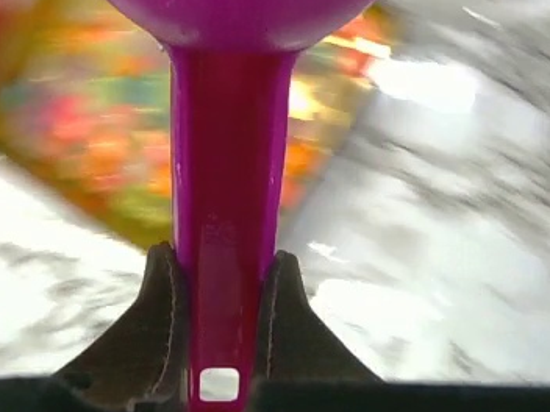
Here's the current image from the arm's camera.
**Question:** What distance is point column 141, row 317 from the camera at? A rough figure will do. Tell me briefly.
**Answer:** The distance from the camera to point column 141, row 317 is 4 in.

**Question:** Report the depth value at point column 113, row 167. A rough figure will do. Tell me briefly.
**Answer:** Along the camera's viewing axis, point column 113, row 167 is 14 in out.

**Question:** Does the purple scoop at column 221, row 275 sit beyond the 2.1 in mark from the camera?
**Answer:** Yes.

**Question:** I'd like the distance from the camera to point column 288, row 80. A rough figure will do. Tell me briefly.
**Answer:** The distance from the camera to point column 288, row 80 is 4 in.

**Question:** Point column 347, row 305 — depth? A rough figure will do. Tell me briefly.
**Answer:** Seen from the camera, point column 347, row 305 lies at a depth of 14 in.

